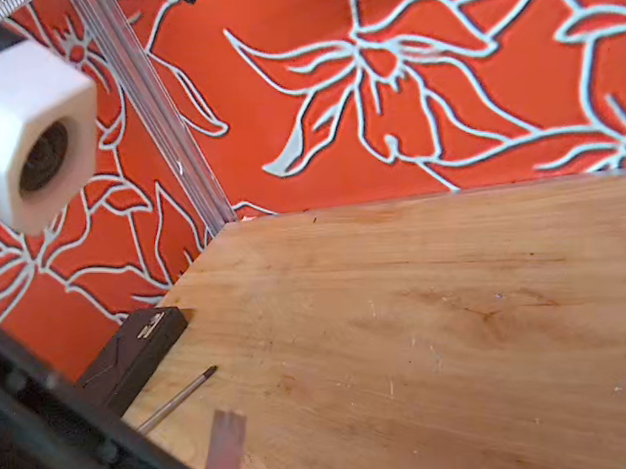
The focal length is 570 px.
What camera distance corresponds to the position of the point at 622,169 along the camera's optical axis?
21.30 inches

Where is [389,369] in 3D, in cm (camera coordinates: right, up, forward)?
(5.5, -9.8, 44.4)

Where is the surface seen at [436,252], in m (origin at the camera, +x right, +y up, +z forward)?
(0.102, -0.019, 0.540)

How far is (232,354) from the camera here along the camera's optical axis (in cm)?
55.3

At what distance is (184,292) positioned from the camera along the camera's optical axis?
712 mm

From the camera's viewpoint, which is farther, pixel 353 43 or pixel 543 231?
pixel 353 43

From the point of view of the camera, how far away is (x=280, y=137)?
2.379 feet

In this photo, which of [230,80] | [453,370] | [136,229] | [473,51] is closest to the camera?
[453,370]

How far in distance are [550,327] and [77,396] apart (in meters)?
0.39

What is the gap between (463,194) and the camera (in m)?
0.59

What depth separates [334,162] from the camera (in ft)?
2.31

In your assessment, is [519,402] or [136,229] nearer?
[519,402]

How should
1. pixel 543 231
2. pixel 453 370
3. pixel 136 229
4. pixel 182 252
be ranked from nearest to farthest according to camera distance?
pixel 453 370 → pixel 543 231 → pixel 136 229 → pixel 182 252

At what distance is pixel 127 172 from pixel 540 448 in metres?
0.60

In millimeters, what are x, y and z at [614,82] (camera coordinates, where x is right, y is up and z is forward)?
(221, 101, 518)

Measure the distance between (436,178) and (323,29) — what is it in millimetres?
182

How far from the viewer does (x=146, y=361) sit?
586mm

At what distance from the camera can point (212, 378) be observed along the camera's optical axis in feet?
1.75

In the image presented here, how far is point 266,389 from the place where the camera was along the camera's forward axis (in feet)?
1.59

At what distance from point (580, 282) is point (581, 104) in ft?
0.54

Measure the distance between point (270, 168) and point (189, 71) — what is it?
0.15 m

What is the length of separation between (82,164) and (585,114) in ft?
1.61
